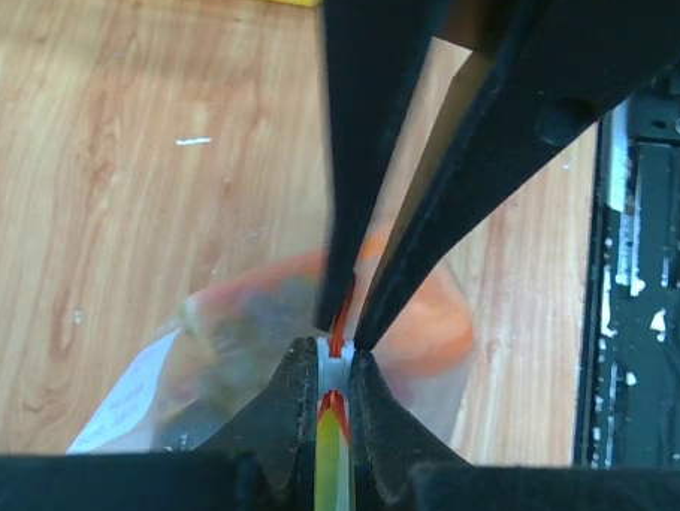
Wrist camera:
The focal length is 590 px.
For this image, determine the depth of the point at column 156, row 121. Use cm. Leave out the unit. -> 45.2
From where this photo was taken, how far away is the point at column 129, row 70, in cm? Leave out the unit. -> 46.5
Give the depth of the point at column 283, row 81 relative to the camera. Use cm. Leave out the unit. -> 45.2
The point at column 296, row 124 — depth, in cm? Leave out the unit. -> 44.1
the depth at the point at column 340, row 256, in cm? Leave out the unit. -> 12.4
